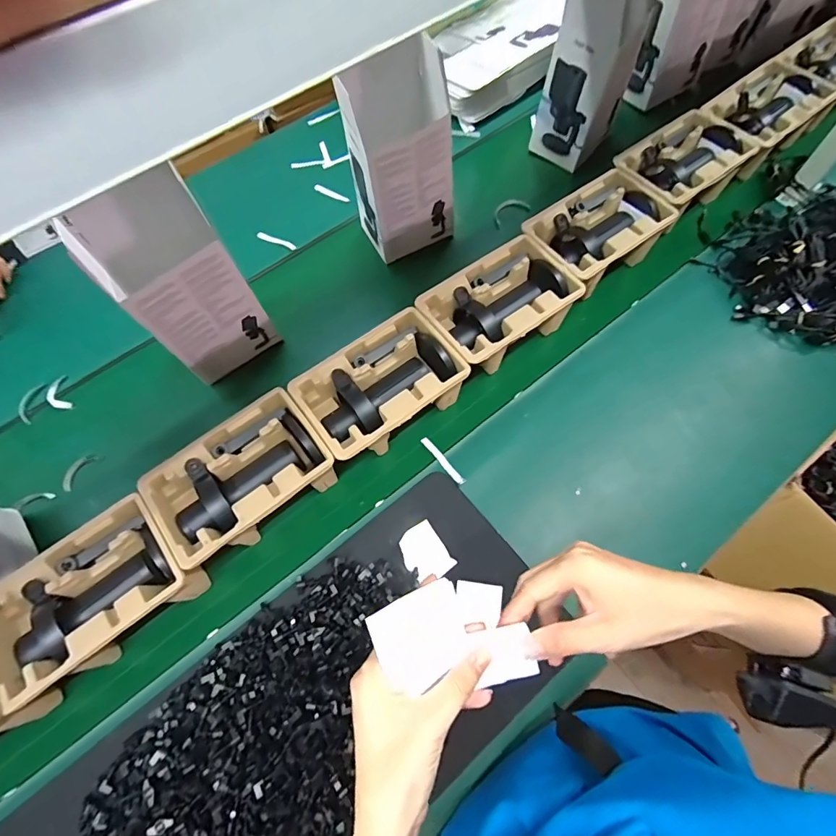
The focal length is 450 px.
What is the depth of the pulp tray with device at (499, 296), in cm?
73.5
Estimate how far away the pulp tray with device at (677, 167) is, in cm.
82.8
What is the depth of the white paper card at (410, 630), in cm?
29.3
